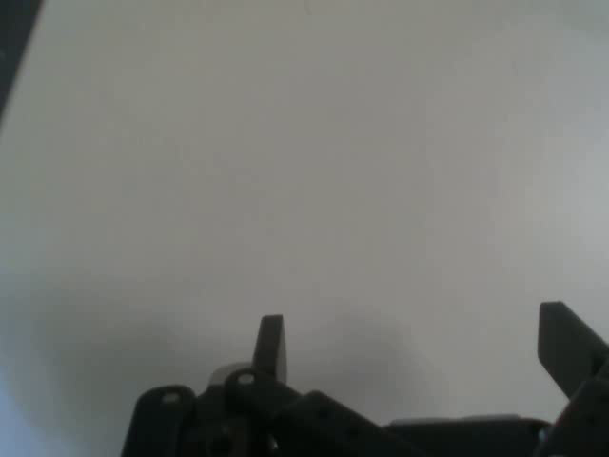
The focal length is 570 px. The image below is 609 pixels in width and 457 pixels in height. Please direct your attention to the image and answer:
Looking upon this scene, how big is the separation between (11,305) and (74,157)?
0.086 metres

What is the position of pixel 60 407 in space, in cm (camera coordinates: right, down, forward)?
(-12.9, 9.5, 30.6)

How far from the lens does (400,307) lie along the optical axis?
0.962 ft

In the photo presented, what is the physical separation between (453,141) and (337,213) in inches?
2.73

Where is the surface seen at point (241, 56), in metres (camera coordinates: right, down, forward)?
(-0.034, -0.090, 0.304)

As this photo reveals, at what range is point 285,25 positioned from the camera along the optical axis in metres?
0.303

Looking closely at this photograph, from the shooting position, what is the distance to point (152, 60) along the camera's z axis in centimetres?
30.8

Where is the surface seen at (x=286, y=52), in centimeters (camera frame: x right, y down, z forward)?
(-1.0, -9.2, 30.3)

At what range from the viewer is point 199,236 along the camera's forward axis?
0.303m

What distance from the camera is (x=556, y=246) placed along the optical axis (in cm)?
28.9

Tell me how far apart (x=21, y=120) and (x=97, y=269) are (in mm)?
91

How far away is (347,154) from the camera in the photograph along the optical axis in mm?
298

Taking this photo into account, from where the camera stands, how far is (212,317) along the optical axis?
0.301 metres

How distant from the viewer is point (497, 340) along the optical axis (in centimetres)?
28.9

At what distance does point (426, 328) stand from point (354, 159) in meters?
0.094

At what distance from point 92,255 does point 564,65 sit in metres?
0.262

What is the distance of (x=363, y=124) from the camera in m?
0.298

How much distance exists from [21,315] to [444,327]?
0.728 feet
